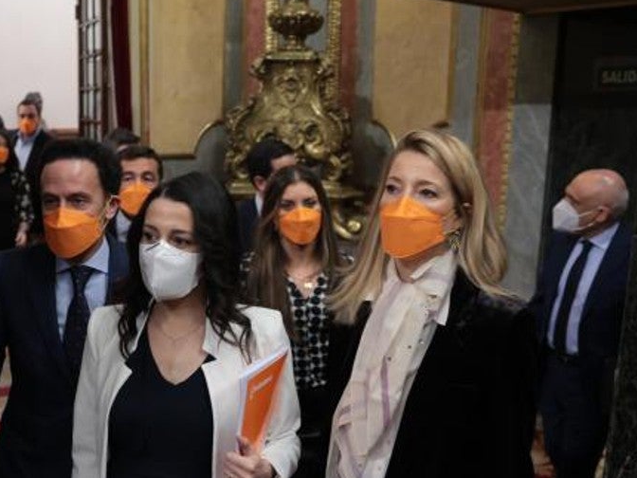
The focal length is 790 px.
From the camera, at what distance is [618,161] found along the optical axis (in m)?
4.60

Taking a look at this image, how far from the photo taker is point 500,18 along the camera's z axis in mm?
4847

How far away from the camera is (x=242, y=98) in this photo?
6.74 metres

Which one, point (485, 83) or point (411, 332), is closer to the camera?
point (411, 332)

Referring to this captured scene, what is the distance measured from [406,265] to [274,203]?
2.85 feet

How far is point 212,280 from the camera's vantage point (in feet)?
5.62

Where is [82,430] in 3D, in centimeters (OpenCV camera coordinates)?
(-52, 42, 170)

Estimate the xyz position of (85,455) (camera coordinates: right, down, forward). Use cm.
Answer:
(-51, 48, 169)

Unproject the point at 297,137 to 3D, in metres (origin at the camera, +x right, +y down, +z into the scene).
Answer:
(-0.15, -0.70, 5.52)

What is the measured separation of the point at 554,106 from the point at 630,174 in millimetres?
564

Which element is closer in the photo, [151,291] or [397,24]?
[151,291]

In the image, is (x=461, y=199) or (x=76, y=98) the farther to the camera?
(x=76, y=98)

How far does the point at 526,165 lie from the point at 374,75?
151 centimetres

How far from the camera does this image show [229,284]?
5.68 feet

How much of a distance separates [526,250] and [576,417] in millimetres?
1894

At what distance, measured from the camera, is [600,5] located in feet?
13.9

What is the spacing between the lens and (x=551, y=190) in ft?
15.6

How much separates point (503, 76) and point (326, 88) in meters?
1.34

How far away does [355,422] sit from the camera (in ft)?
6.17

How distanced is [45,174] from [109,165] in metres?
0.17

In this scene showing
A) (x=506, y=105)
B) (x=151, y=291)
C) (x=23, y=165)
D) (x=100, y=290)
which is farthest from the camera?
(x=23, y=165)

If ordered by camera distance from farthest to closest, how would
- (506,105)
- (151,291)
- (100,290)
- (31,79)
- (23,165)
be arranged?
(31,79), (23,165), (506,105), (100,290), (151,291)

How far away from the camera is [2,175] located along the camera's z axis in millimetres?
5100
